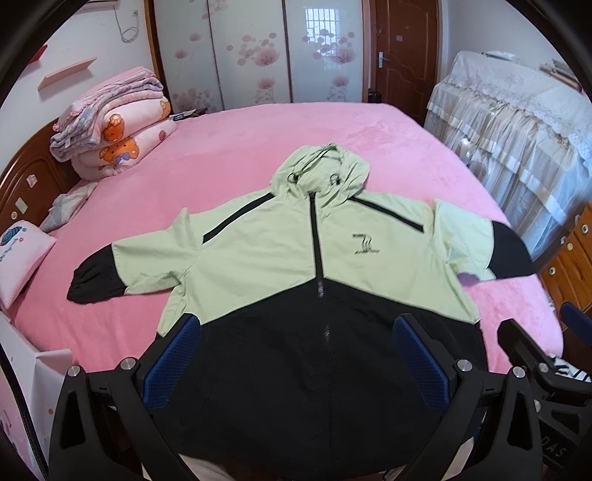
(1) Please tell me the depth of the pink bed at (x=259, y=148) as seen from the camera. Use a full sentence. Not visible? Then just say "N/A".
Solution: The depth of the pink bed at (x=259, y=148) is 31.8 inches.
